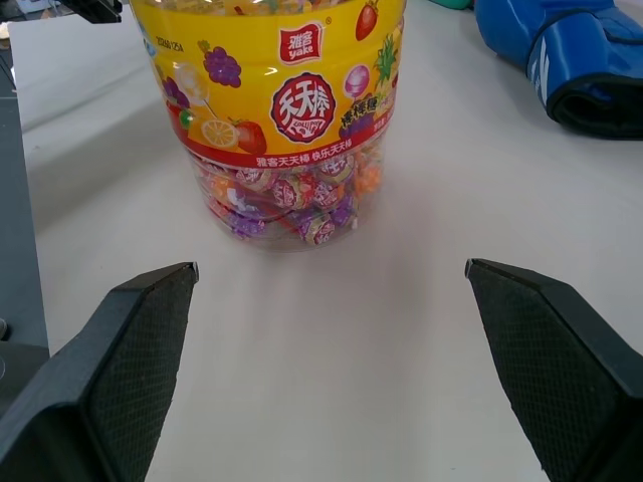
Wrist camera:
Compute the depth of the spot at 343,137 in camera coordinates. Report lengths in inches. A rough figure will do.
8 in

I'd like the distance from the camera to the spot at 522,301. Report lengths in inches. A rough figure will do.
3 in

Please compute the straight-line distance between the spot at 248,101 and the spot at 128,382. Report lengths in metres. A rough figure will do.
0.14 m

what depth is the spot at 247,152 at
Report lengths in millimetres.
194 mm

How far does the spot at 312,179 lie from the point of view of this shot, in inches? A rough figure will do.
8 in

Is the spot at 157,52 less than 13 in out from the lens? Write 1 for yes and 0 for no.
1

